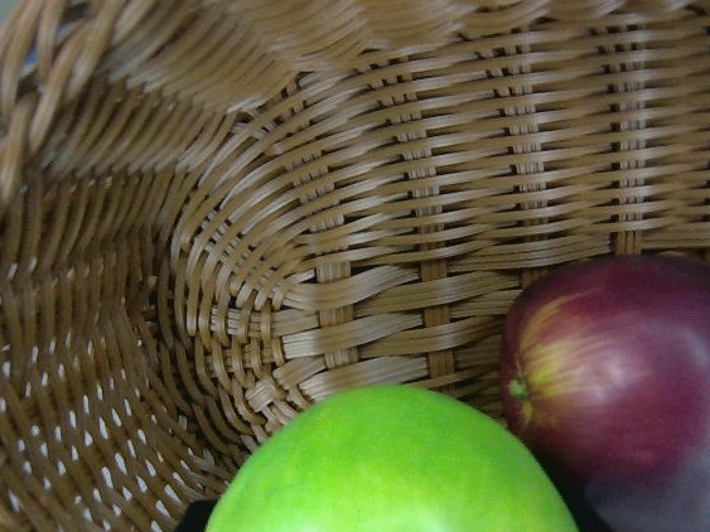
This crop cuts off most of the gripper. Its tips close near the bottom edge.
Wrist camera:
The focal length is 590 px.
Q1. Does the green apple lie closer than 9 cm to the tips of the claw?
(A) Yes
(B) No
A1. (A)

